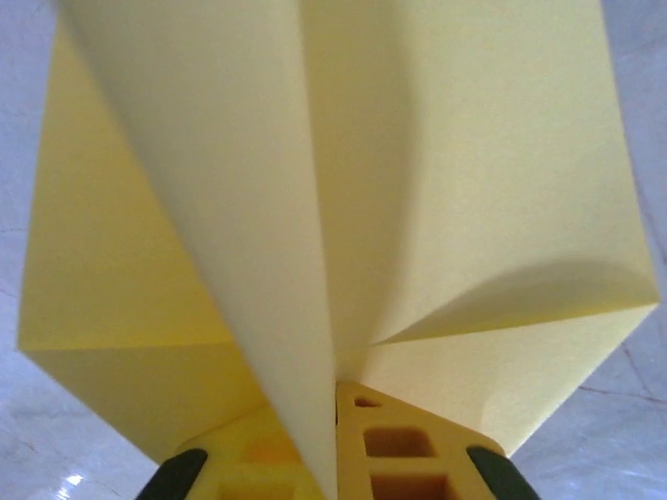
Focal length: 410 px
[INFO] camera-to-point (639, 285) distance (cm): 8.2
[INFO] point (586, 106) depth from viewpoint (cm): 7.4
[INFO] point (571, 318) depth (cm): 8.3
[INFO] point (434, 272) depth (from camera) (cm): 8.1
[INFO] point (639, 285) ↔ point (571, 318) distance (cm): 1.5
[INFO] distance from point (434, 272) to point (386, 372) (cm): 2.5
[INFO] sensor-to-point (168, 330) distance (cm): 7.9
